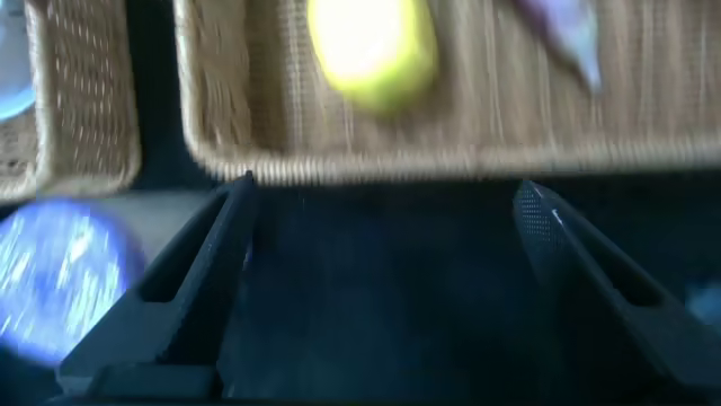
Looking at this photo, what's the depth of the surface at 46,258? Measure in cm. Approximately 13.6 cm
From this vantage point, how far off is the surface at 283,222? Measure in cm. Approximately 23.8 cm
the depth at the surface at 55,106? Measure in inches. Approximately 7.2 in
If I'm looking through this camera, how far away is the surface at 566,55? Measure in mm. Approximately 199 mm
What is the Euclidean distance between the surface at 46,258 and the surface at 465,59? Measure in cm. Approximately 22.6 cm
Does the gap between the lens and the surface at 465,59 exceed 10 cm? Yes
